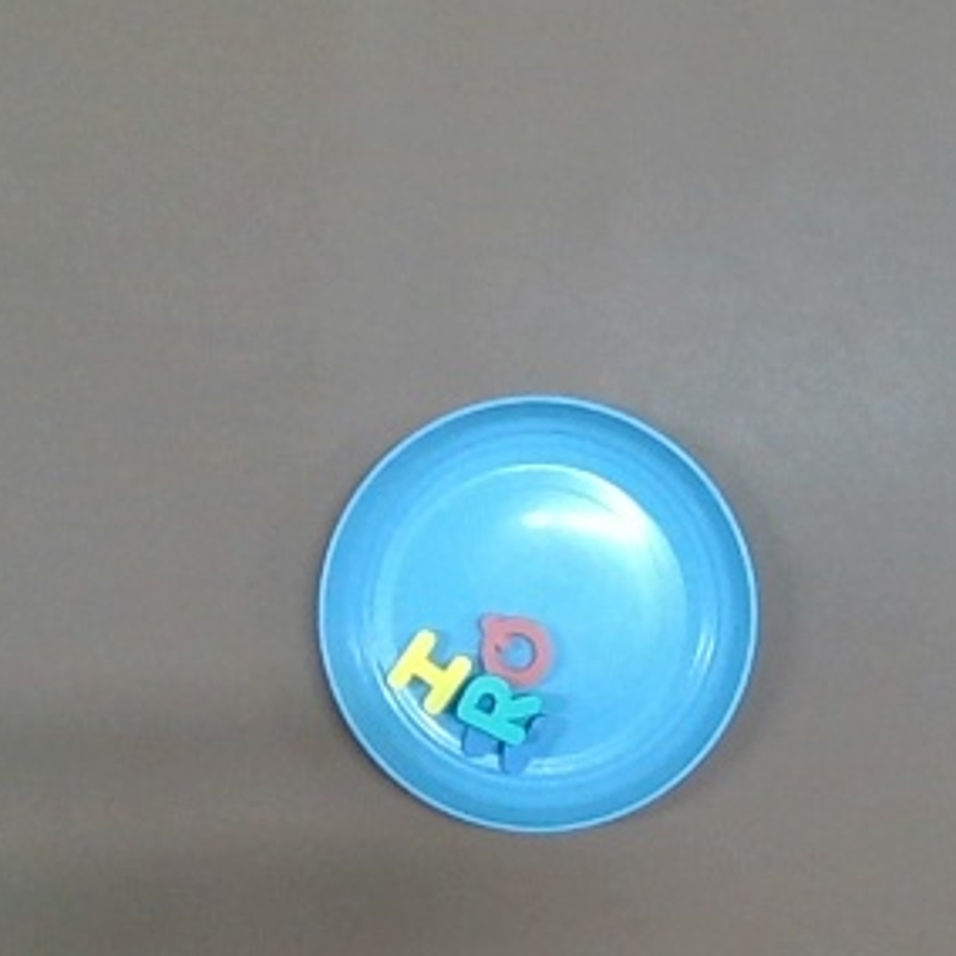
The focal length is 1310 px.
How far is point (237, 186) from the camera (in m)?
0.601
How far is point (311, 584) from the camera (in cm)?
61.0
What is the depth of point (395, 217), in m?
0.603
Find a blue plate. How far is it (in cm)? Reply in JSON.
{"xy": [567, 560], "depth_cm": 60.5}
